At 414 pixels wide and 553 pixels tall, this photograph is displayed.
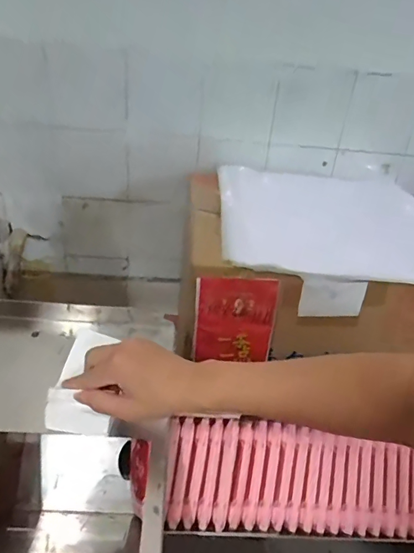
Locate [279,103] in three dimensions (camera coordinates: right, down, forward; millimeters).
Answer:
(145, -343, 840)

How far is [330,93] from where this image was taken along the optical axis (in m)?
0.89

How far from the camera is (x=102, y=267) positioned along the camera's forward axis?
3.445 feet

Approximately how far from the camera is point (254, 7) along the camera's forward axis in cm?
65.4

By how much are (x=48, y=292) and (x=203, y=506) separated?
76.2 cm

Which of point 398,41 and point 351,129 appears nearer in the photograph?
point 398,41

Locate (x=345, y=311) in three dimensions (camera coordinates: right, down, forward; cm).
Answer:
(22.3, 5.6, 67.7)

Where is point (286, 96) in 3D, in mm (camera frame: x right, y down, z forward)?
(156, -350, 822)

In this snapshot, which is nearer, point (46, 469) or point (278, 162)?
point (46, 469)

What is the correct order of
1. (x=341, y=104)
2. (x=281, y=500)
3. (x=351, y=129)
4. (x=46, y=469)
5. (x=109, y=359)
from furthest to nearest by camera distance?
(x=351, y=129)
(x=341, y=104)
(x=46, y=469)
(x=281, y=500)
(x=109, y=359)

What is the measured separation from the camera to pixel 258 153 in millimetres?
953

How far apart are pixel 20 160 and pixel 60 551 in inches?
29.69

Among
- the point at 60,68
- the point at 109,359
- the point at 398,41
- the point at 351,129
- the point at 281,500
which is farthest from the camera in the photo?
the point at 351,129

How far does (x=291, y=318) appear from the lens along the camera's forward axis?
68.0 cm

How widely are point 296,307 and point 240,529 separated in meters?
0.32

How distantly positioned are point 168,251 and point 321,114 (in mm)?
479

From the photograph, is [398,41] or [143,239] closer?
[398,41]

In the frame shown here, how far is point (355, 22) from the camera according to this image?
0.66 metres

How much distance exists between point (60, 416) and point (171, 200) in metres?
0.66

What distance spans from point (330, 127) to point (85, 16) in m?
0.60

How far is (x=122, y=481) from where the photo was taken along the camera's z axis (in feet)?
1.83

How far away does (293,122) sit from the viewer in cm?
90.1

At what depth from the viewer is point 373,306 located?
0.68 meters
